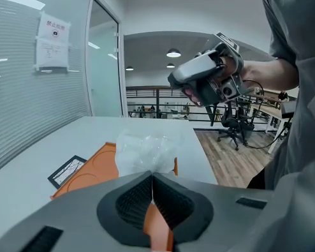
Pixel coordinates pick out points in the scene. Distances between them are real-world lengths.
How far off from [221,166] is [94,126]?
1593mm

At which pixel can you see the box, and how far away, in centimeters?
[86, 174], 19.7 centimeters

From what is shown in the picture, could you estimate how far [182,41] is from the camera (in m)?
2.780

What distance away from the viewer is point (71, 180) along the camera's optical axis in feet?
0.557

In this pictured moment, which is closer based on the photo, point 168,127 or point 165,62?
point 168,127

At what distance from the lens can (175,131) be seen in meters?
0.579

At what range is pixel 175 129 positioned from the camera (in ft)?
1.946

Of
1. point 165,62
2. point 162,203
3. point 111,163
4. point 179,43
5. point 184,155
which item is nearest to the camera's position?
point 162,203

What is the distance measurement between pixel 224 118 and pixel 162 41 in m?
3.380

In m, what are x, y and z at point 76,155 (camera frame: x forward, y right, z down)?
(0.322, -0.337, 0.130)

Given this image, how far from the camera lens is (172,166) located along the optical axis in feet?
0.399

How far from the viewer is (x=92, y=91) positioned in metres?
1.035

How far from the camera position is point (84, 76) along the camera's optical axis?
2.671ft

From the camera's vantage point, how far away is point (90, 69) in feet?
2.834

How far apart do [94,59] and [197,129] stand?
7.796 feet

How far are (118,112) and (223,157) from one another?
81.63 inches

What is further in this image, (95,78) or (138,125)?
(95,78)

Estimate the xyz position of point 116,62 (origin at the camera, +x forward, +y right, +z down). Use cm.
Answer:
(150.7, -76.7, -120.2)
